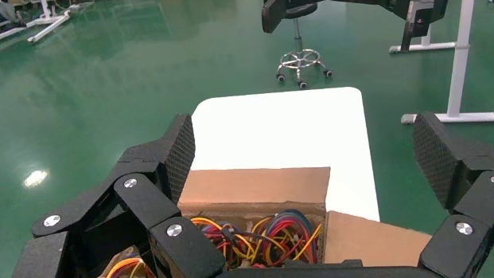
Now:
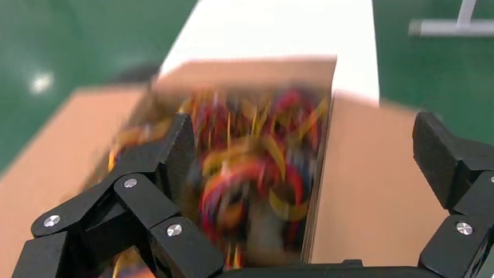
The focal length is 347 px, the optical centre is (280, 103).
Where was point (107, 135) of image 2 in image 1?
hidden
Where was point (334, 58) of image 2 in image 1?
[328, 168]
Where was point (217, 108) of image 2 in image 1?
[214, 229]
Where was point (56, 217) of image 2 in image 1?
on the gripper
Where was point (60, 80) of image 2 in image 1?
[56, 176]
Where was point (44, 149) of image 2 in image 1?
hidden
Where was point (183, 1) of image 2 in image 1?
[183, 96]
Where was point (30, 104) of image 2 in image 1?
[22, 202]
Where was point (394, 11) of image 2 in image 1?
[385, 104]
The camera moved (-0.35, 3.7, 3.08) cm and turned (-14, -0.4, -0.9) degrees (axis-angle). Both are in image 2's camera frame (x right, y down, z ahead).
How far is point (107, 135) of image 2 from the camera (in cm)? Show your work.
Match in image 1: hidden, so can't triangulate
Depth ≈ 42.7 cm
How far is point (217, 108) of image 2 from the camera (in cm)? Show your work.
Match in image 1: (214, 229)
Lens distortion: small
Corrected for the turn = (214, 229) rotated by (14, 0.4, 0.9) degrees = (219, 138)
Shift in y = 138 − 108 = 30 px
Pixels from centre = 138 − 103 = 35 px
Depth = (focal length × move down − pixels from centre × move ahead) / shift = (347 × 3.7 − 35 × 3.08) / 30 = (1283.9 − 107.8) / 30 = 1176.1 / 30 = 39.2 cm
